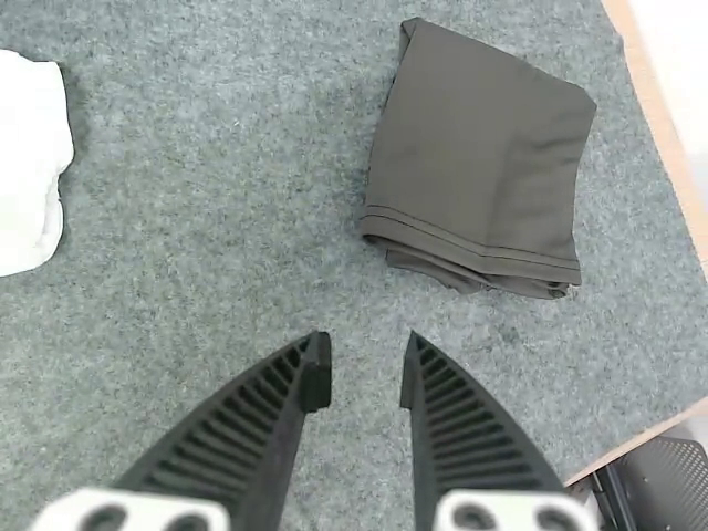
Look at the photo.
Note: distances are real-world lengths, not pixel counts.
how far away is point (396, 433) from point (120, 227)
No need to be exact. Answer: Approx. 8 inches.
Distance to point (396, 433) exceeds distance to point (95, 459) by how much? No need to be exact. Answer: Approx. 2 inches.
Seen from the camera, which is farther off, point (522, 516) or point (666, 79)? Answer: Point (666, 79).
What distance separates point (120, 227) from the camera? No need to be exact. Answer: Approx. 11 inches.
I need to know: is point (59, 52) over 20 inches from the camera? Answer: No.
